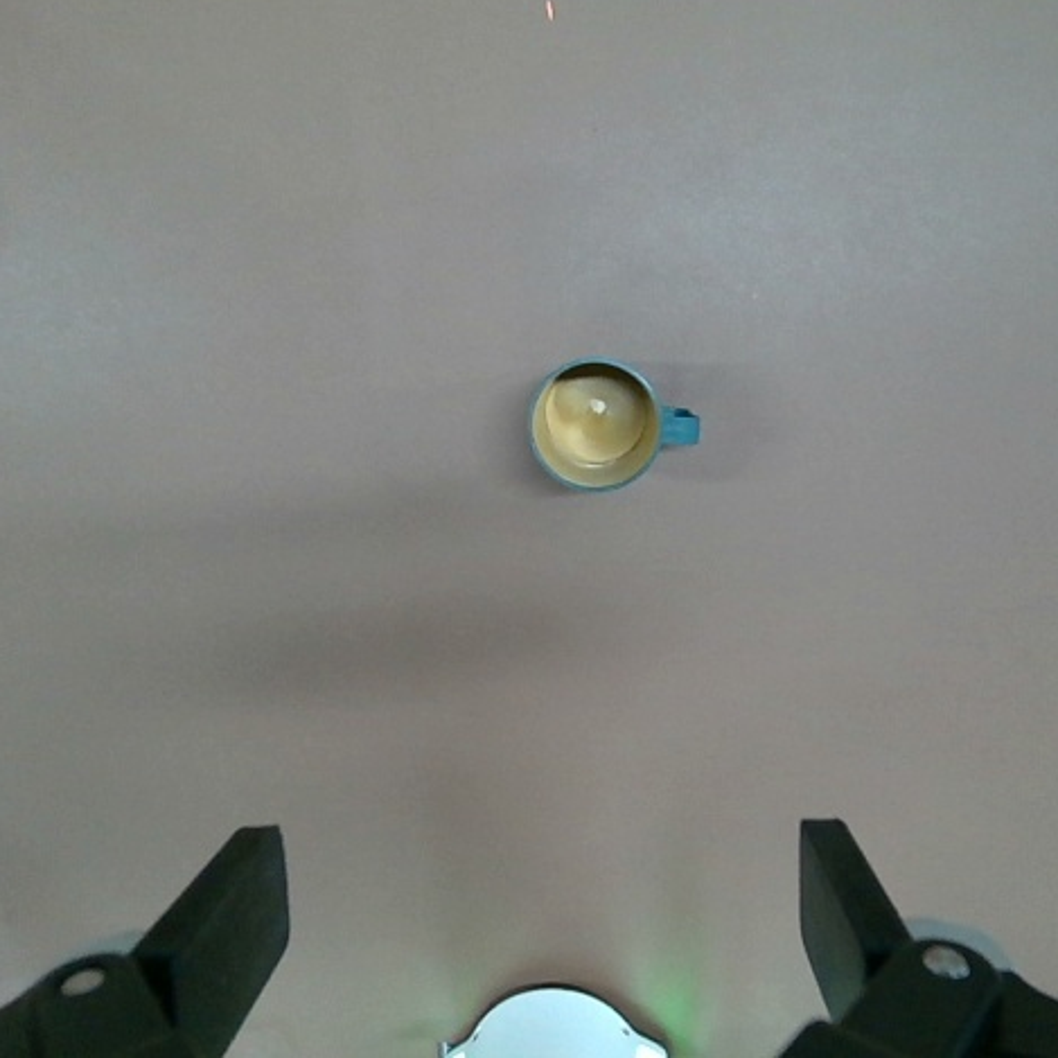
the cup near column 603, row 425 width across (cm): 9.3
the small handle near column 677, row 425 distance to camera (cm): 58.8
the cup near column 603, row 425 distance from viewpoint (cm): 61.9
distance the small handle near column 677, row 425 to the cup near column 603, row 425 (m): 0.059
